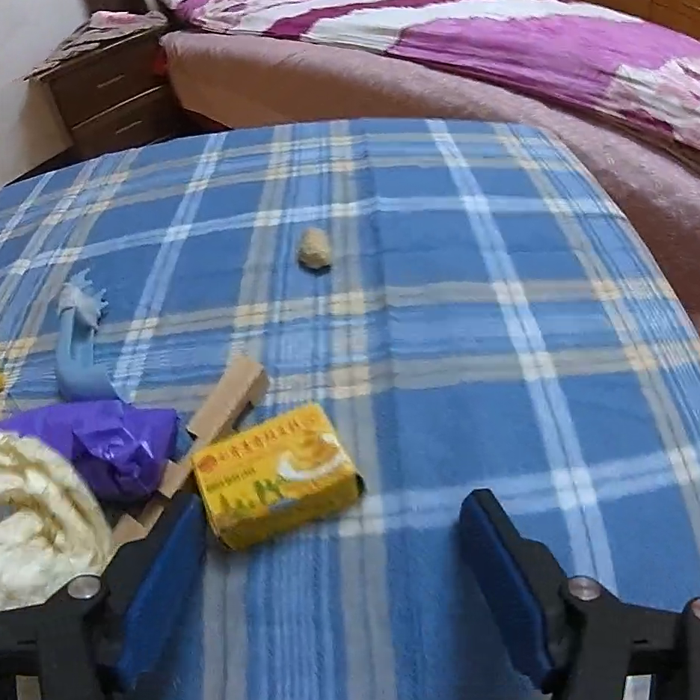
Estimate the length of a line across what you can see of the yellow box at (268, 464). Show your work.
Physical size ≈ 3.0 cm
Endpoints: (253, 427), (295, 526)
Size in pixels = sqrt((295 - 253)^2 + (526 - 427)^2) = 108 px
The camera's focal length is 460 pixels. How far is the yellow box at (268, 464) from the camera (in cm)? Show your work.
Depth = focal length * physical size / size in pixels = 460 * 3.0 / 108 = 12.8 cm
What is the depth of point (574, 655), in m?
0.06
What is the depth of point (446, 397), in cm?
14.8
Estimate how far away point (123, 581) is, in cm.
7.6
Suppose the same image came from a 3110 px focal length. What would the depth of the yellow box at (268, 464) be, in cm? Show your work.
Depth = focal length * physical size / size in pixels = 3110 * 3.0 / 108 = 86.4 cm
